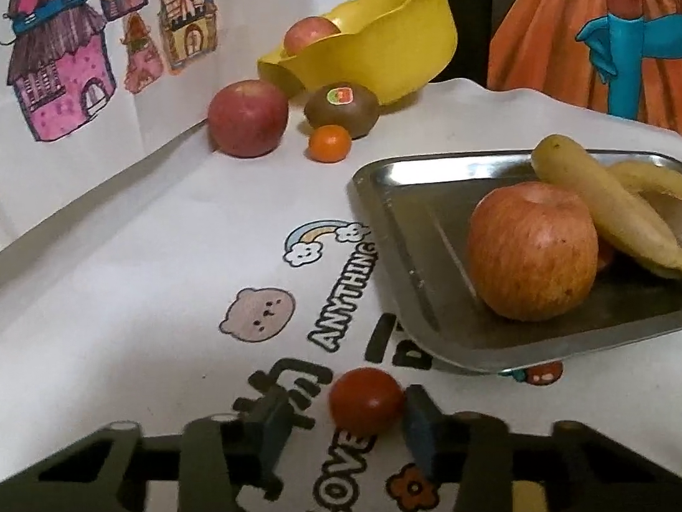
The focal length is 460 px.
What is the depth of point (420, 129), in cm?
42.5
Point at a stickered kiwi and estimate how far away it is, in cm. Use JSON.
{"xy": [342, 106], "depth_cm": 36.9}
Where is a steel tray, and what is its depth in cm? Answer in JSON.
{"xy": [404, 203], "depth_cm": 30.2}
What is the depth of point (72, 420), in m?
0.16
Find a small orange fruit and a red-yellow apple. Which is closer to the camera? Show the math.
Small orange fruit: at (329, 144), depth ≈ 35.0 cm
Red-yellow apple: at (532, 253), depth ≈ 17.9 cm
Comparison: 17.9 < 35.0
Answer: red-yellow apple
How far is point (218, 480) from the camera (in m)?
0.07
